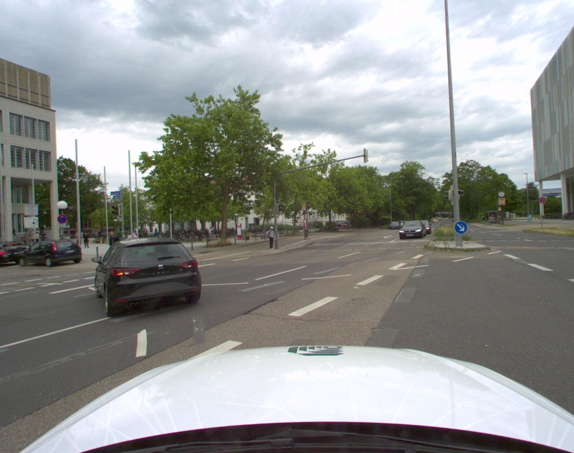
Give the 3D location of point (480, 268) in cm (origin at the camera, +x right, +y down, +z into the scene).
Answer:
(583, 126, 963)

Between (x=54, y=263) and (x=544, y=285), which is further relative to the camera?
(x=54, y=263)

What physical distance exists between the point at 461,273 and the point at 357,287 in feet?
11.3

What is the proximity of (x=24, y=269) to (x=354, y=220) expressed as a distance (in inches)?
2011

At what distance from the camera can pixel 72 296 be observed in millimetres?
9364

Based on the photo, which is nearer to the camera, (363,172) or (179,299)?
(179,299)

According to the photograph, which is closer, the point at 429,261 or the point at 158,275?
the point at 158,275

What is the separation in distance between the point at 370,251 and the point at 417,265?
6.84 metres

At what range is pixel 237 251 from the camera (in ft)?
78.6

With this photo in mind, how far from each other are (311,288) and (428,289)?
272 centimetres

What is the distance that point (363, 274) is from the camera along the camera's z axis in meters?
9.80

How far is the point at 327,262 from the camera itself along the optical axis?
13524 millimetres

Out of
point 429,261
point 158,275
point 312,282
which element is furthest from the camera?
point 429,261

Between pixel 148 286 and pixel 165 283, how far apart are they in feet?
0.92

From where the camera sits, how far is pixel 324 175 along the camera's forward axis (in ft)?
168

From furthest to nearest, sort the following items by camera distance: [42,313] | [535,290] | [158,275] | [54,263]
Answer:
[54,263] → [42,313] → [535,290] → [158,275]

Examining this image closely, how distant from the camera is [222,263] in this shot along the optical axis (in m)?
16.8

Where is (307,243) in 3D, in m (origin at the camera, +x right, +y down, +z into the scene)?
(1.83, 1.39, 27.74)

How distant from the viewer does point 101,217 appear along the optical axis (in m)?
51.0

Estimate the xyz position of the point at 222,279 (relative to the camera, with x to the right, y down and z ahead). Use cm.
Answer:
(-199, 166, 1070)

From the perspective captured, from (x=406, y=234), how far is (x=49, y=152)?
50104 mm

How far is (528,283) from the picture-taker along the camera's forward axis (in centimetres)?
723

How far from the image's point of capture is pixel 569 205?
5339 centimetres
